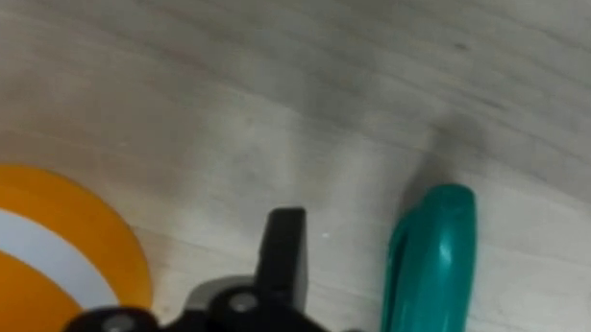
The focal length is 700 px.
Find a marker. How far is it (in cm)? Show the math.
Location: (431, 285)
Edge pixels: (385, 279), (472, 288)
Size in the image = √((472 − 385)² + (288 − 279)²) = 87 px
True size ≈ 2.1 cm
Distance from the camera = focal length × true size ÷ size in the image = 700 × 2.1 ÷ 87 = 16.9 cm
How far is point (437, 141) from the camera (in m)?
0.166
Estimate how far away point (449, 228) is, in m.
0.155
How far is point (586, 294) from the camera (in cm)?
18.3
